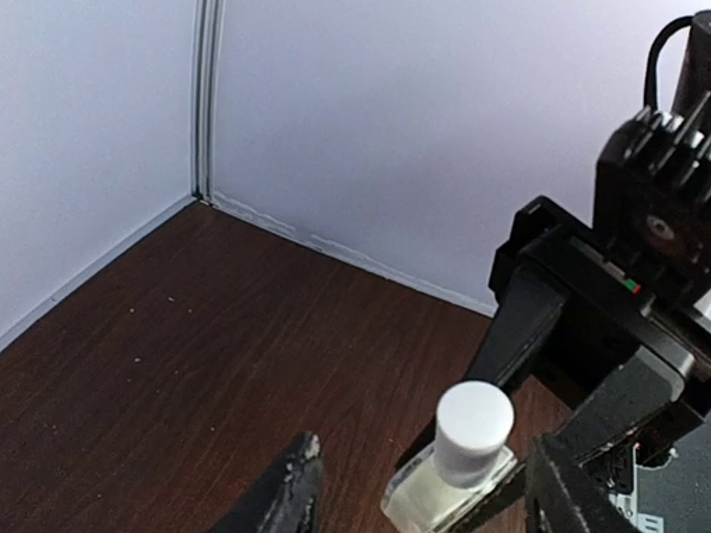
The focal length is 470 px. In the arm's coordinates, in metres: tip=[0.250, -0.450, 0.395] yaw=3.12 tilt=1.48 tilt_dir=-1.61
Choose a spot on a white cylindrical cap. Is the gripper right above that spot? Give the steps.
White cylindrical cap: at (474, 415)
Spot straight below the gripper: (425, 457)
Error right in the image: about 0.007 m
Error up in the image: about 0.003 m
Image right, in the arm's axes = (cos(yaw), sin(yaw)) = (cos(3.12), sin(3.12)) = (-1.000, 0.022)
Image up, in the arm's axes = (-sin(yaw), cos(yaw)) = (-0.022, -1.000)
Move = error right * image right + error up * image up = 0.007 * (-1.000, 0.022) + 0.003 * (-0.022, -1.000) = (-0.007, -0.003) m
New position = tip + move = (0.250, -0.450) + (-0.007, -0.003) = (0.243, -0.453) m
Length of the move = sqrt((-0.007)^2 + (-0.003)^2) = 0.008 m
Lined up (within 0.02 m)? 0.008 < 0.02, so yes
